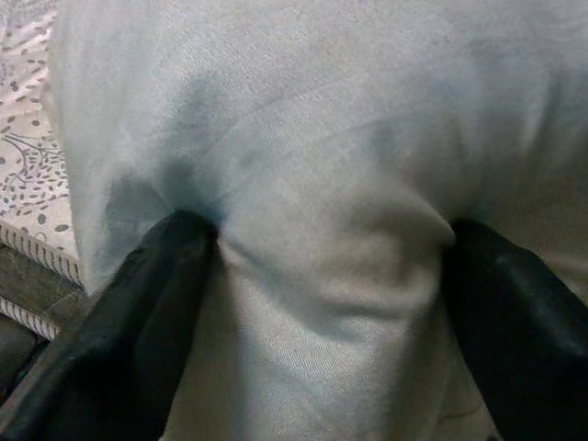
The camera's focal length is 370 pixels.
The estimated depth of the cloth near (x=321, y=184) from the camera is 7cm.
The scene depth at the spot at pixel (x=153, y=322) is 6cm.
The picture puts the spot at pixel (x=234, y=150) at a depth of 8cm.
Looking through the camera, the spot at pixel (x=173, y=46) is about 8cm away.
